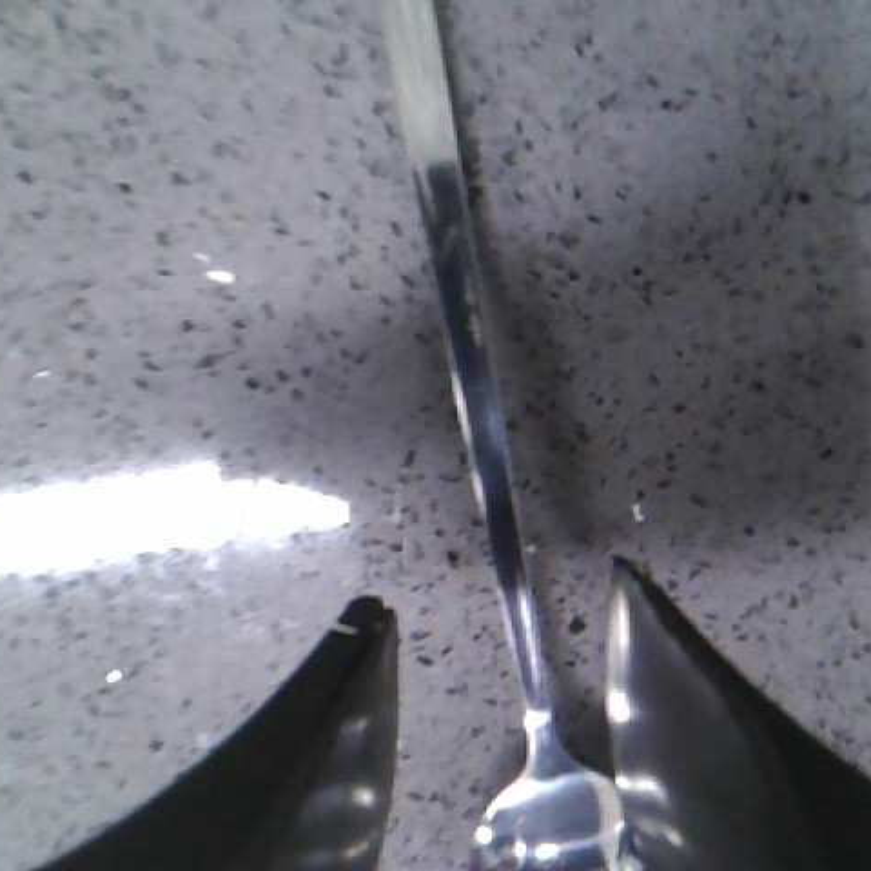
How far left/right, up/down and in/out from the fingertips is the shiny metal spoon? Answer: right: 9 millimetres / down: 62 millimetres / forward: 37 millimetres
